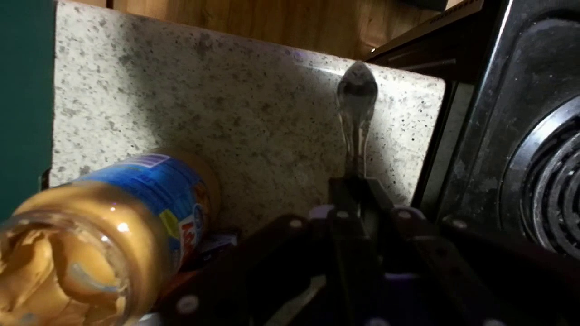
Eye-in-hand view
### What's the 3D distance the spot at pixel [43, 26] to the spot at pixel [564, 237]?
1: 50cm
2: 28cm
1

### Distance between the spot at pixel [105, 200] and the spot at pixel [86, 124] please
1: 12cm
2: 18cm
2

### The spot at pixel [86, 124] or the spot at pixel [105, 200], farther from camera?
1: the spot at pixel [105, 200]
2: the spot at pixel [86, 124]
2

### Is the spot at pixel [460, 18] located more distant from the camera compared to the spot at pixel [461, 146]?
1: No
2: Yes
2

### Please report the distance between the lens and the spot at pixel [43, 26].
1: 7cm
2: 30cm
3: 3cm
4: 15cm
2

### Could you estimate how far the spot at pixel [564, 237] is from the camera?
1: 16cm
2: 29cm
2

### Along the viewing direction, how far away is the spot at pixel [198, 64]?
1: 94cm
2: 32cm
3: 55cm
2

